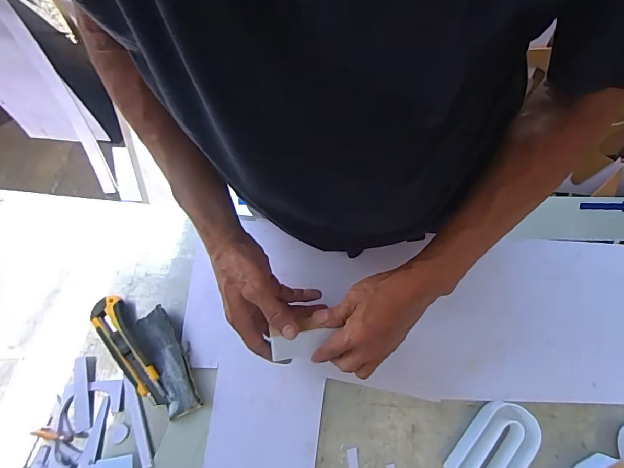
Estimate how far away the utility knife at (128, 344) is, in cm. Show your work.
Edges: (103, 298), (156, 405)
True size across the line of sight ≈ 15.3 cm
Apparent size = sqrt((156 - 103)^2 + (405 - 298)^2) = 119 px
Focal length ≈ 390 px
Depth = focal length * true size / apparent size = 390 * 15.3 / 119 = 50.1 cm
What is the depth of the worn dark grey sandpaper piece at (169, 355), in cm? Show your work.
Edges: (152, 309), (188, 413)
True size across the line of sight ≈ 13.9 cm
Apparent size = sqrt((188 - 152)^2 + (413 - 309)^2) = 110 px
Depth = focal length * true size / apparent size = 390 * 13.9 / 110 = 49.3 cm
